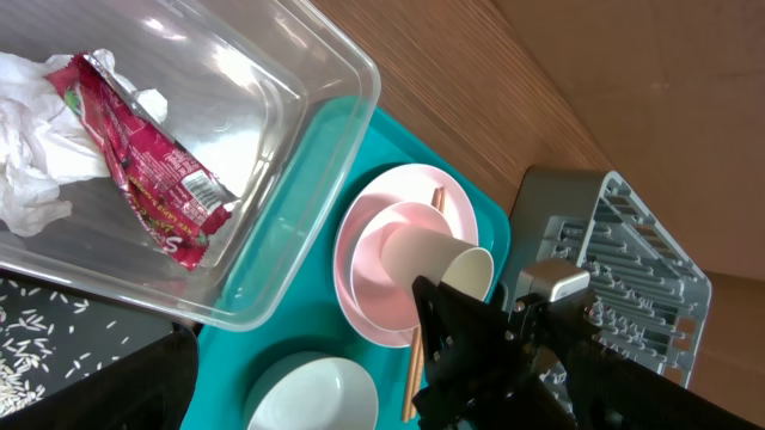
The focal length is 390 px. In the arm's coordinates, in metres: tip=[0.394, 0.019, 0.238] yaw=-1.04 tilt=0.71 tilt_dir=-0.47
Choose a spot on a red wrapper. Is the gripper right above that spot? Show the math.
Red wrapper: at (171, 189)
Going straight down, the gripper lands at: (200, 236)
Error right in the image ~ -0.017 m
Error up in the image ~ 0.033 m
Image right, in the arm's axes = (cos(yaw), sin(yaw)) = (cos(-1.04), sin(-1.04)) = (0.506, -0.862)
Image up, in the arm's axes = (-sin(yaw), cos(yaw)) = (0.862, 0.506)
Move = error right * image right + error up * image up = -0.017 * (0.506, -0.862) + 0.033 * (0.862, 0.506) = (0.020, 0.031) m
Goal = tip + move = (0.394, 0.019) + (0.020, 0.031) = (0.414, 0.050) m
Length of the move = sqrt(0.020**2 + 0.031**2) = 0.037 m
Lined up (within 0.02 m)? 0.037 >= 0.02, so no
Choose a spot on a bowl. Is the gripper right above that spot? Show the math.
Bowl: at (314, 392)
Going straight down, the gripper lands at: (200, 236)
Error right in the image ~ 0.096 m
Error up in the image ~ -0.156 m
Image right, in the arm's axes = (cos(yaw), sin(yaw)) = (cos(-1.04), sin(-1.04)) = (0.506, -0.862)
Image up, in the arm's axes = (-sin(yaw), cos(yaw)) = (0.862, 0.506)
Move = error right * image right + error up * image up = 0.096 * (0.506, -0.862) + (-0.156) * (0.862, 0.506) = (-0.086, -0.162) m
Goal = tip + move = (0.394, 0.019) + (-0.086, -0.162) = (0.308, -0.143) m
Length of the move = sqrt((-0.086)**2 + (-0.162)**2) = 0.183 m
Lined up (within 0.02 m)? 0.183 >= 0.02, so no
